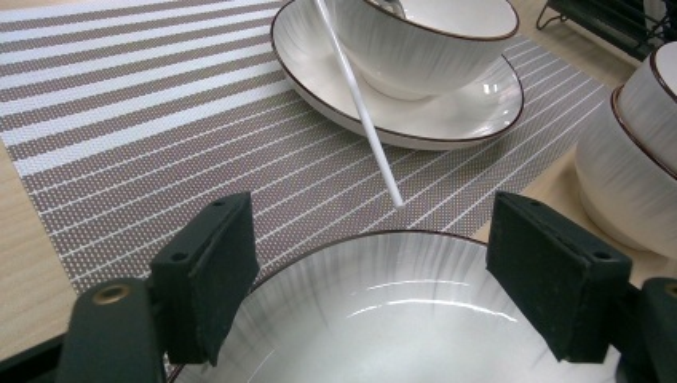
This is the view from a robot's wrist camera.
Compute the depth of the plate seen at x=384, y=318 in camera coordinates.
13.9 centimetres
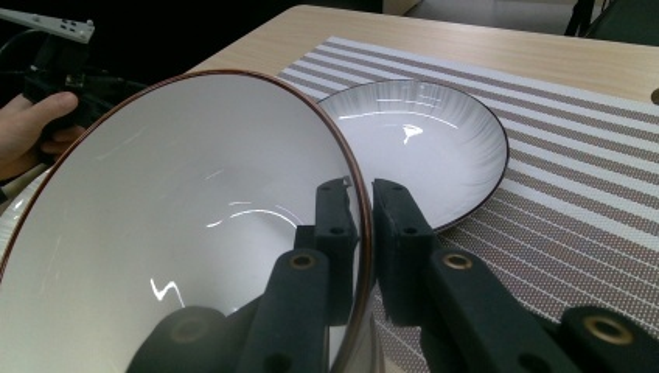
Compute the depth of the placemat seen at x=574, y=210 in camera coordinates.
23.3 centimetres
